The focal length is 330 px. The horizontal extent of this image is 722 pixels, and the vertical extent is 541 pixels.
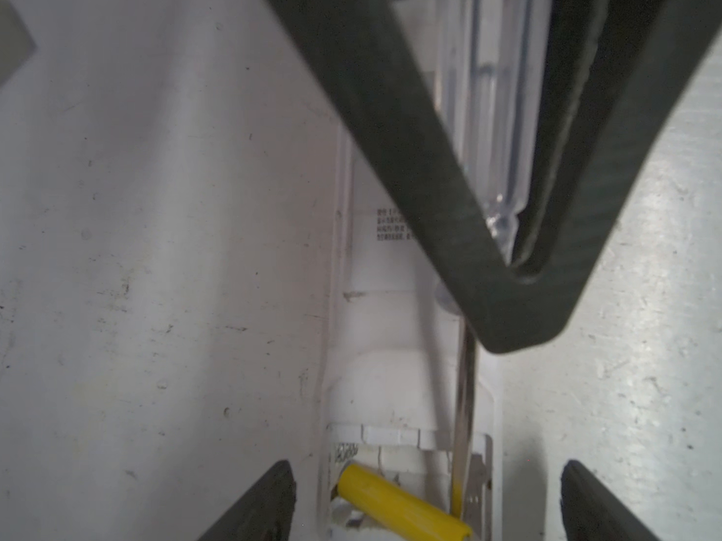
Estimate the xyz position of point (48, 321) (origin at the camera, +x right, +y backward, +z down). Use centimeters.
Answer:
(-12.7, -16.3, 2.1)

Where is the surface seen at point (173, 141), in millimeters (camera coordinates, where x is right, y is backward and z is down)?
(-74, -154, -49)

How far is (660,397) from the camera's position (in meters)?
0.086

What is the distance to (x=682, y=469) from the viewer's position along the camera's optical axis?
0.082 meters

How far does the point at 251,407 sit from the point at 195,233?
0.221 ft

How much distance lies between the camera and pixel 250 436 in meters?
0.128

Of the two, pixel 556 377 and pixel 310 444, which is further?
pixel 310 444

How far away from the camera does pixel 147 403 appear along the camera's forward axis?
14.3cm

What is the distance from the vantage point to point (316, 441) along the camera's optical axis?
0.120 m

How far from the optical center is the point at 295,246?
131mm

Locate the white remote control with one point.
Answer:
[389,324]

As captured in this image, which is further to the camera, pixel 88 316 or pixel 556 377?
pixel 88 316

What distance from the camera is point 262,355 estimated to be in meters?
0.130

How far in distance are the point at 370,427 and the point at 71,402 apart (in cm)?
13.1

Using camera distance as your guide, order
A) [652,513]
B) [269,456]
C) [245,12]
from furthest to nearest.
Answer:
[245,12] > [269,456] > [652,513]

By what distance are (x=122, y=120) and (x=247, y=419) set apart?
12.9 cm

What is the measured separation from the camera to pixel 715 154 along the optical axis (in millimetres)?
88

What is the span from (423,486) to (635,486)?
2.58 inches
